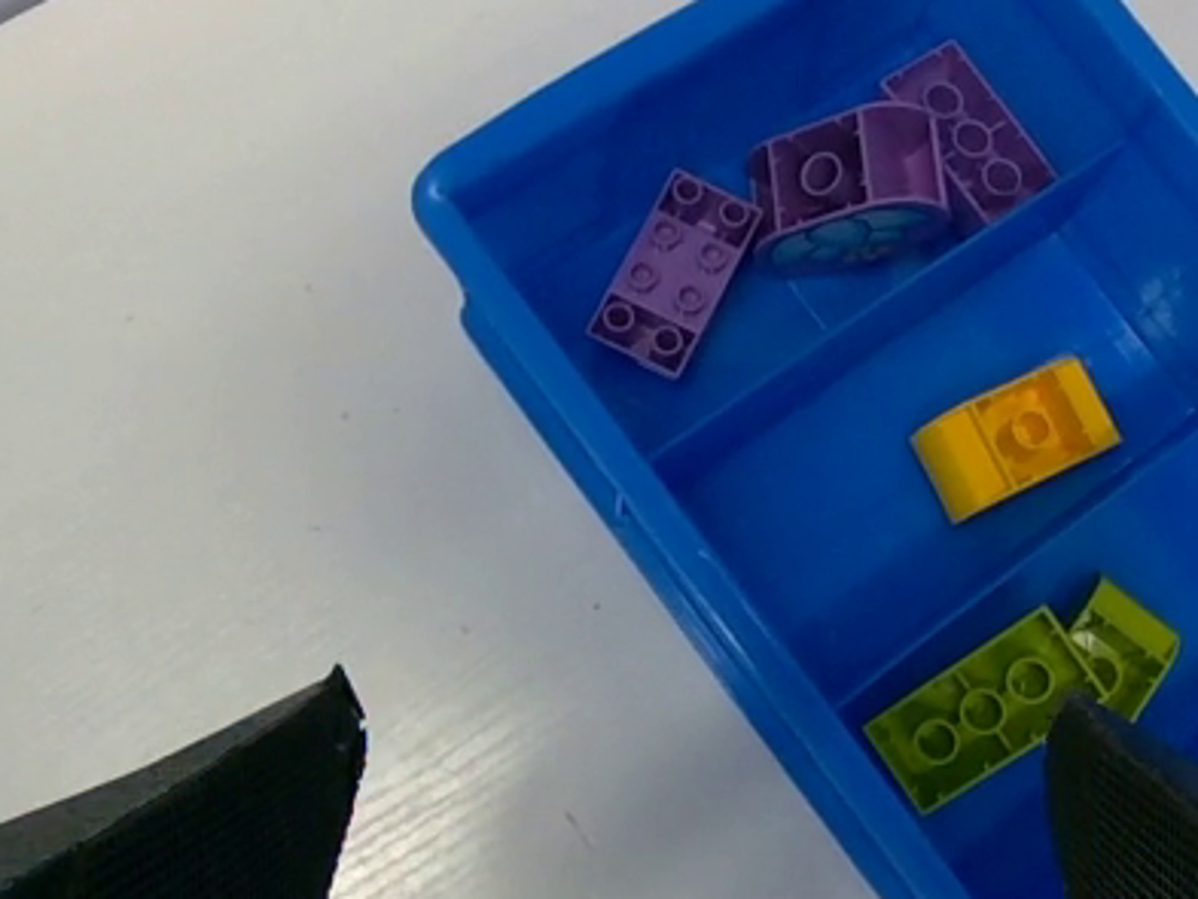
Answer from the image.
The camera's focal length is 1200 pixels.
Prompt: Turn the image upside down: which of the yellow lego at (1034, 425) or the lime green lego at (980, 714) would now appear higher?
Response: The lime green lego

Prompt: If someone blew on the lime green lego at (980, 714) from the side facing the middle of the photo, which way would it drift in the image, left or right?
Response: Right

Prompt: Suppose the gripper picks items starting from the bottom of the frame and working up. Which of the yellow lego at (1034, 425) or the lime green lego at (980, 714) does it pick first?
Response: The lime green lego

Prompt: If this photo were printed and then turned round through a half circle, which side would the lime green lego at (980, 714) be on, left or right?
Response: Left

